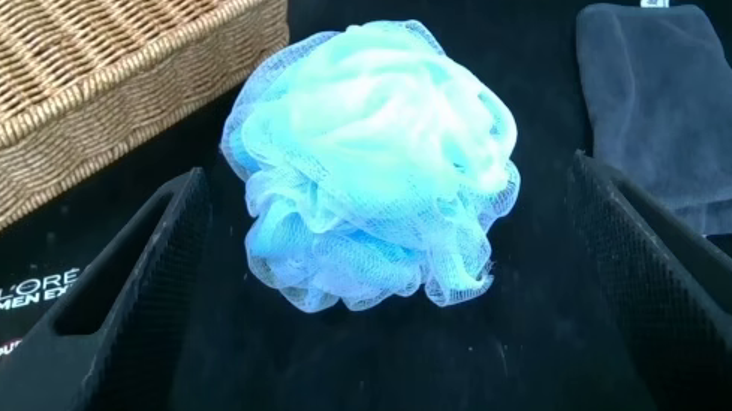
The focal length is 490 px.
* **the surface at (57, 20)-to-surface at (638, 78) depth gap:** 5.4cm
* **the surface at (367, 363)/the surface at (449, 139) farther from lens:** the surface at (367, 363)
* **the surface at (2, 245) camera range:** 24.4cm
* **depth at the surface at (419, 190):** 19.3cm
* **depth reading for the surface at (464, 347):** 26.8cm
